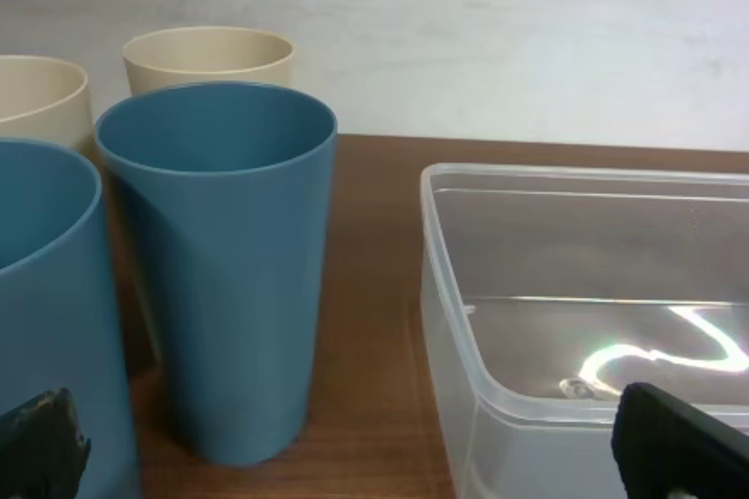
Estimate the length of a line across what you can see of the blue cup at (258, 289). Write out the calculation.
Real span: about 17.4 cm
Opposite edges: (203, 85), (297, 432)
Span in pixels = sqrt((297 - 203)^2 + (432 - 85)^2) = 360 px
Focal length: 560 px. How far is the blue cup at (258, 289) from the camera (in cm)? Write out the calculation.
Depth = focal length * real span / span in pixels = 560 * 17.4 / 360 = 27.1 cm
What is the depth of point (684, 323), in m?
0.379
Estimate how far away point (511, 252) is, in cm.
36.7
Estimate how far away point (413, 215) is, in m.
0.480
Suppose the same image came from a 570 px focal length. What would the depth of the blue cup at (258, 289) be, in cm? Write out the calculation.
Depth = focal length * real span / span in pixels = 570 * 17.4 / 360 = 27.6 cm
